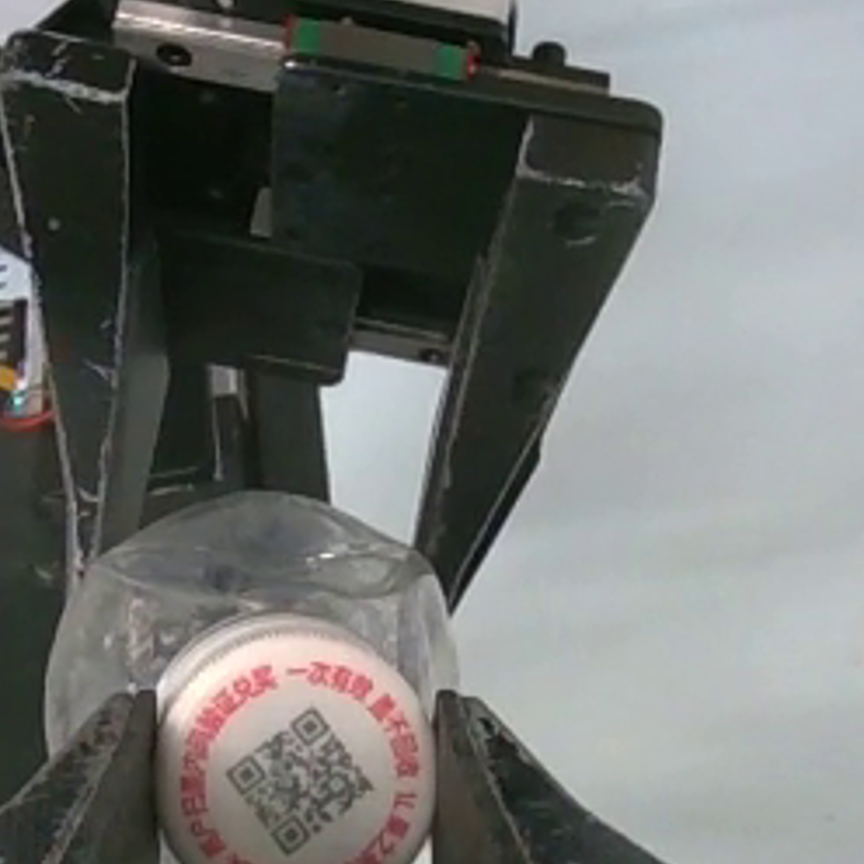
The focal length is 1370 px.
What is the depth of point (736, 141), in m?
0.585
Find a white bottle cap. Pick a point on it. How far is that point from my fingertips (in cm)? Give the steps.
Where the fingertips would meet: at (296, 720), depth ≈ 14.9 cm
White bottle cap: at (297, 782), depth ≈ 13.0 cm
Forward = object depth - fingertip depth = 13.0 - 14.9 = -1.9 cm
Right of the fingertips ≈ 0.0 cm
Down from the fingertips ≈ 0.4 cm
Distance = √(forward² + right² + down²) = √((-1.9)² + 0.0² + 0.4²) = 1.9 cm
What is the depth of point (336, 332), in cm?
27.8
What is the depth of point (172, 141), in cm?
23.9
